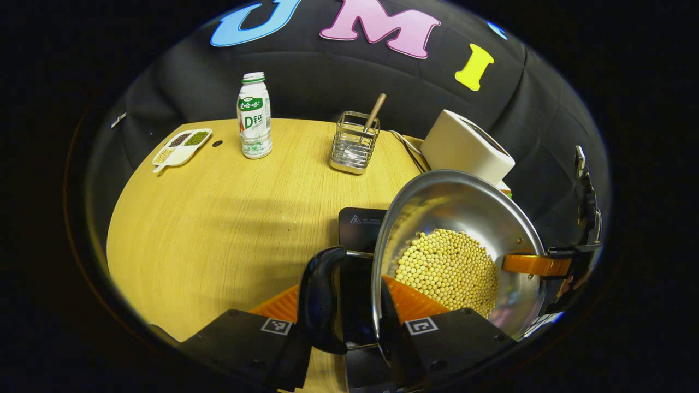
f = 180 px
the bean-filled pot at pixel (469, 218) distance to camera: 0.23 m
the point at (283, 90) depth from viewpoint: 0.40 m
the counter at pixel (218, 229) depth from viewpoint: 0.21 m
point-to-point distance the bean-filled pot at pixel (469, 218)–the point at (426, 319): 0.22 m
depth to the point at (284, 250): 0.21 m
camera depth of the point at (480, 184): 0.20 m
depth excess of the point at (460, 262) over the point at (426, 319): 0.13 m
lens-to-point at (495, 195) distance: 0.20 m
